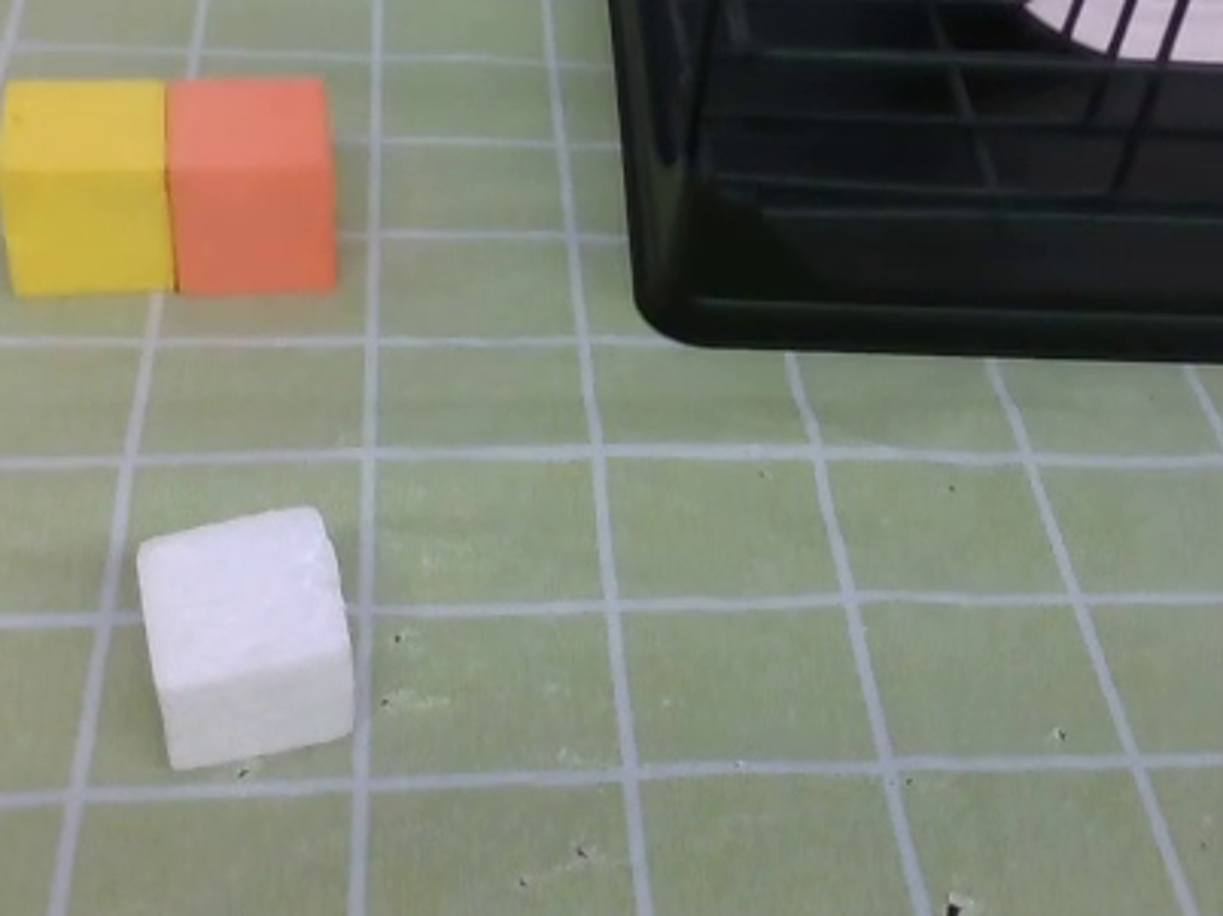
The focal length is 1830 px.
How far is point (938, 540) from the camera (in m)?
0.388
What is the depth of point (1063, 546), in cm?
38.9
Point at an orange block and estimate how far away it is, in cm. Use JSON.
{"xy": [250, 165], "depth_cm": 41.1}
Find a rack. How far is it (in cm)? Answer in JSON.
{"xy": [847, 220], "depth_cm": 41.5}
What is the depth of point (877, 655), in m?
0.362
